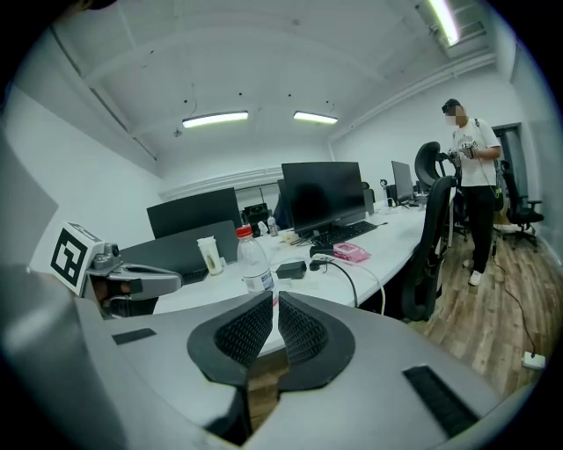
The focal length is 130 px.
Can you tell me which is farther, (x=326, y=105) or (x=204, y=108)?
(x=326, y=105)

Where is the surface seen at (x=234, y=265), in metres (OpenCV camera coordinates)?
(-0.250, 0.236, 0.703)

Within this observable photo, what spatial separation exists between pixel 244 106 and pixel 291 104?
3.373 feet

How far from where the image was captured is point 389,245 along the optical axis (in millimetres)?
479

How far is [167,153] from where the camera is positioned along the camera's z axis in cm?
250.6

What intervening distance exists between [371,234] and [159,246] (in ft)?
3.964

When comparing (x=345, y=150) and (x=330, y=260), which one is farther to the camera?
(x=345, y=150)

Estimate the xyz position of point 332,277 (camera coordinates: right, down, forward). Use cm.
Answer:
(17.3, 17.3, 39.4)

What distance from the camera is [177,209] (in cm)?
72.3

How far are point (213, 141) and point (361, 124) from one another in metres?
3.874

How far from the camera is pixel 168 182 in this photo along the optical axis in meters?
2.608

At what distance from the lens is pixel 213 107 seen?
1884 millimetres

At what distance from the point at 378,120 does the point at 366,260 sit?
12.621ft

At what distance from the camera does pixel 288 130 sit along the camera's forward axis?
10.461 feet

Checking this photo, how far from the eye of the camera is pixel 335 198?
771 millimetres

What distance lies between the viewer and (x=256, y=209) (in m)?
2.999

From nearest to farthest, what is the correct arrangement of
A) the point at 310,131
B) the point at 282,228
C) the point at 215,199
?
the point at 215,199 < the point at 282,228 < the point at 310,131

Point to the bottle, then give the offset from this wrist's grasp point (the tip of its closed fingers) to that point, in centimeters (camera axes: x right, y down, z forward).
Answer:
[256,263], offset (-4.0, 2.9, 16.0)
